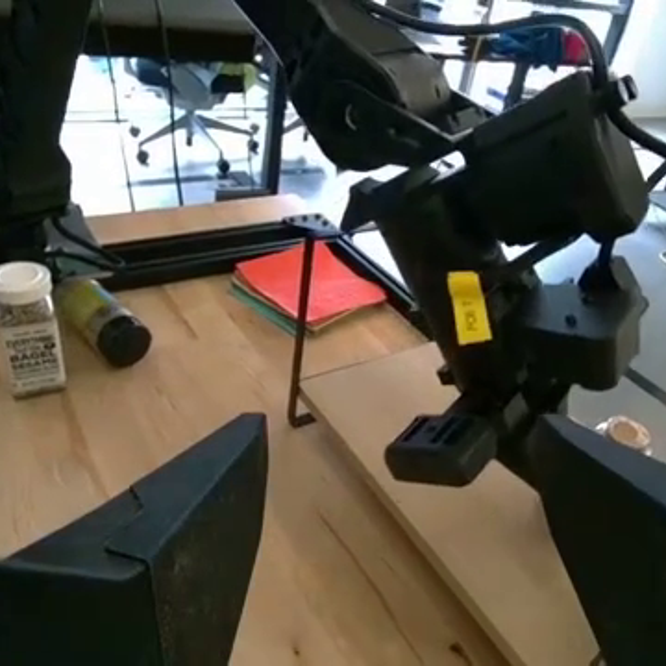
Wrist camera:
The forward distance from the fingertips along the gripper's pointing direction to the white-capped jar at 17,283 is 336 mm.
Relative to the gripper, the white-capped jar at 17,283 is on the left.
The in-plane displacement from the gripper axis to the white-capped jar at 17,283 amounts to 260 mm left and 66 mm down.
